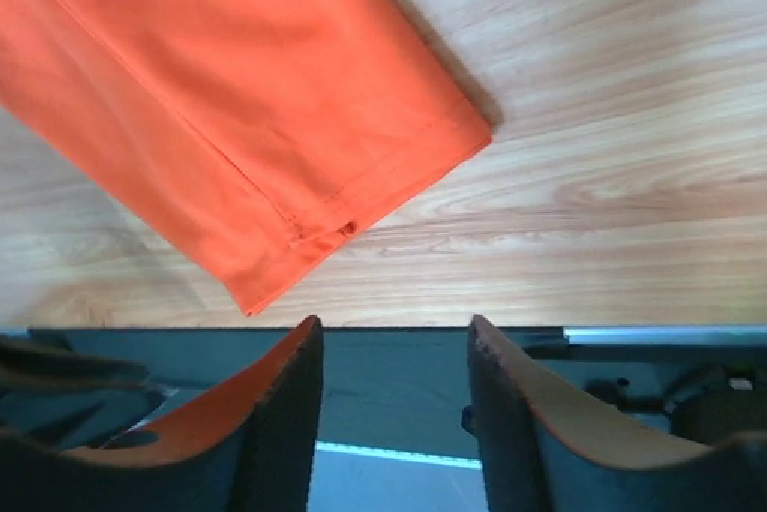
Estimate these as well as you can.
[request] The gripper must shift which way to line up with the orange cloth at 198,42, left or right?
[reply] left
[request] How much more must the gripper move forward for its fingers to be level with the orange cloth at 198,42? (in inches) Roughly is fine.
[reply] 6 inches
